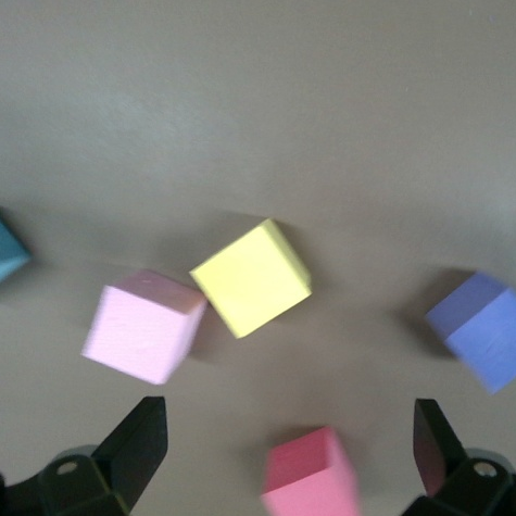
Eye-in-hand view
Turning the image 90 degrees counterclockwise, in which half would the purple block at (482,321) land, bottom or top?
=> top
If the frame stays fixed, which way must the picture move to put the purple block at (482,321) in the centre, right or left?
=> left
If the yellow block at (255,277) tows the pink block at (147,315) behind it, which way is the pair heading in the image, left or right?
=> right
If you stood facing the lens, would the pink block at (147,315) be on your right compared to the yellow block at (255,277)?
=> yes
